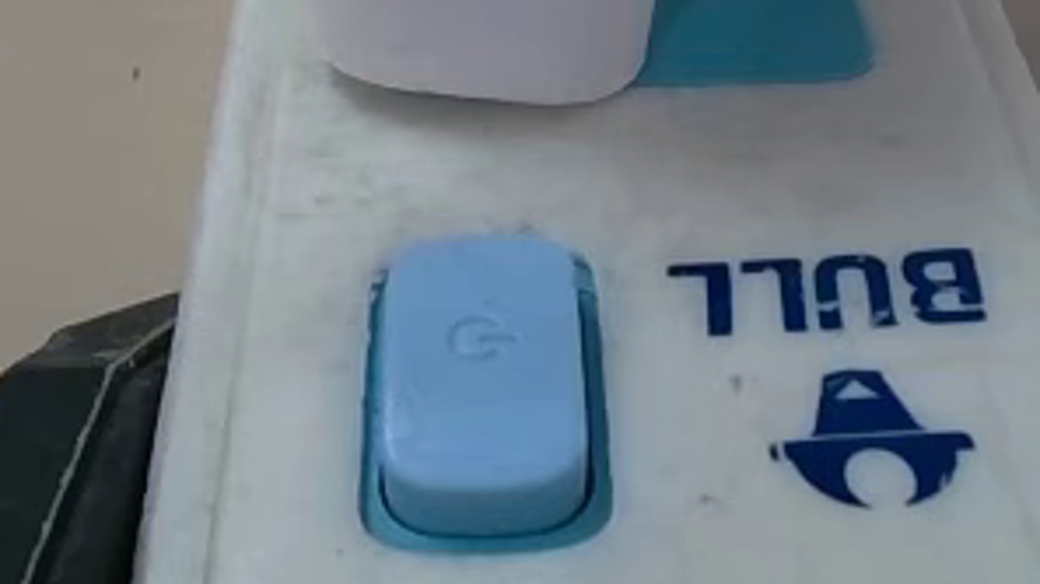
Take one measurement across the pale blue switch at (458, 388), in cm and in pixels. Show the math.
Actual size: about 1.1 cm
Edges: (376, 393), (582, 382)
Size in pixels = sqrt((582 - 376)^2 + (393 - 382)^2) = 206 px
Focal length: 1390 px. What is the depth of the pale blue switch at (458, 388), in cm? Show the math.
Depth = focal length * actual size / size in pixels = 1390 * 1.1 / 206 = 7.4 cm
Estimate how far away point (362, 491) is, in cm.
6.9
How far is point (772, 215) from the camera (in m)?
0.08
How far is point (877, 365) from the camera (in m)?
0.07
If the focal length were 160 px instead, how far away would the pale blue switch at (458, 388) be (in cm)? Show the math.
Depth = focal length * actual size / size in pixels = 160 * 1.1 / 206 = 0.9 cm
